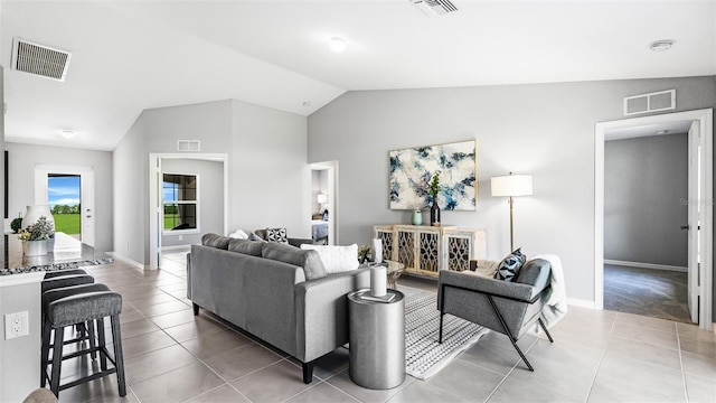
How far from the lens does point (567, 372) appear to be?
2471 millimetres

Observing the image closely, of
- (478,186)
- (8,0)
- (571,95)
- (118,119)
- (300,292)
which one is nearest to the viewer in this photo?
(300,292)

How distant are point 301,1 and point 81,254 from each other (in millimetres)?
2486

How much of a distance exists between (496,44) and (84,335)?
4.24m

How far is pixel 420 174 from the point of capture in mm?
5160

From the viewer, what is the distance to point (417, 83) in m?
4.88

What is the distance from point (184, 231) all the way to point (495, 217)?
723 centimetres

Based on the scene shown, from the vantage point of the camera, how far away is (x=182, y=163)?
8.20 m

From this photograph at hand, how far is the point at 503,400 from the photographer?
213 cm

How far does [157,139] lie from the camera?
5.90 m

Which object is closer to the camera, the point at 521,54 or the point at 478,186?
the point at 521,54

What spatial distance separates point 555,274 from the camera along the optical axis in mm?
2605

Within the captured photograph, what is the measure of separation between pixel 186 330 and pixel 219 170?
20.2 feet

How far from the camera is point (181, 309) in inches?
154

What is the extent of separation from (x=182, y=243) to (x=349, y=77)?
605 cm

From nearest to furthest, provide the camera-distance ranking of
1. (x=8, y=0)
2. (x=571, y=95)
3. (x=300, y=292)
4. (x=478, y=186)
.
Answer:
(x=300, y=292)
(x=8, y=0)
(x=571, y=95)
(x=478, y=186)

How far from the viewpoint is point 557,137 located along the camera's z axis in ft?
13.2

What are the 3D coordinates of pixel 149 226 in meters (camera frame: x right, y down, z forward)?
(-3.64, 0.44, 5.95)

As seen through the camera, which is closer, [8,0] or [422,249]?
[8,0]

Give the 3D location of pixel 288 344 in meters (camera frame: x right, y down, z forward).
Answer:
(-0.51, 1.03, 2.46)

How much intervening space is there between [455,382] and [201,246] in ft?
8.83

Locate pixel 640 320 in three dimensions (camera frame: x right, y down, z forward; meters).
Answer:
(2.87, 1.21, 3.46)
